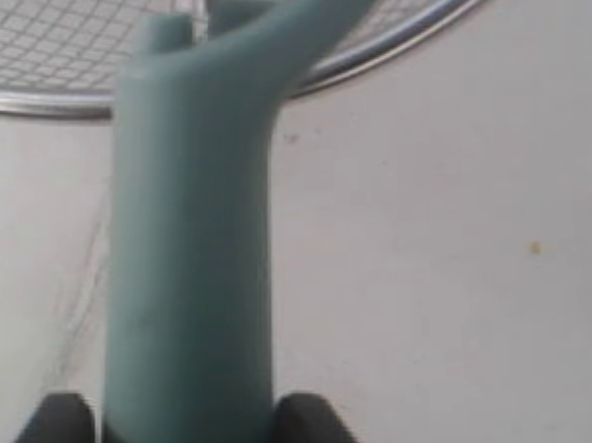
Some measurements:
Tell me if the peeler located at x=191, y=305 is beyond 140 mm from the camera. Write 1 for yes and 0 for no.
0
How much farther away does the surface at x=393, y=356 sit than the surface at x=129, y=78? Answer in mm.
143
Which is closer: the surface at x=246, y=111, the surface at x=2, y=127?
surface at x=246, y=111
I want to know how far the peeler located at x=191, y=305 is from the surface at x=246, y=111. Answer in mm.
23
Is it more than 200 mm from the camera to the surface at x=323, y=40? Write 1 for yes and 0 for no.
0
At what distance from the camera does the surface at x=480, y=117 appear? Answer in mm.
248
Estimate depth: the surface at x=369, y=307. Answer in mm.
253
